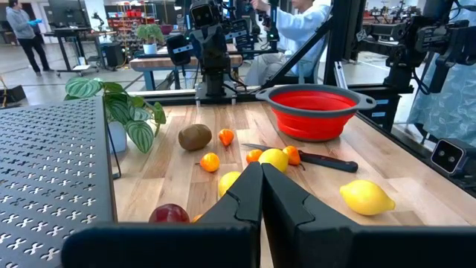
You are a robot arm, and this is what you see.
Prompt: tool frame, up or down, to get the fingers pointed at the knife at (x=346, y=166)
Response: down

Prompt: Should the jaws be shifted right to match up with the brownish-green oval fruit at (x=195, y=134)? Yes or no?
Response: no

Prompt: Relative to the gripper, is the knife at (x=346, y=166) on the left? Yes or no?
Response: no

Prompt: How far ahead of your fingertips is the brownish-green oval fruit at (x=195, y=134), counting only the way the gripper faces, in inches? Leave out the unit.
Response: 14.4

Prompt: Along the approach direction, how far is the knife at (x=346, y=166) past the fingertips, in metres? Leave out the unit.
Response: 0.287

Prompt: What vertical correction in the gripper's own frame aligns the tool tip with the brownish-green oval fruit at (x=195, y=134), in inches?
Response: down: 4.3

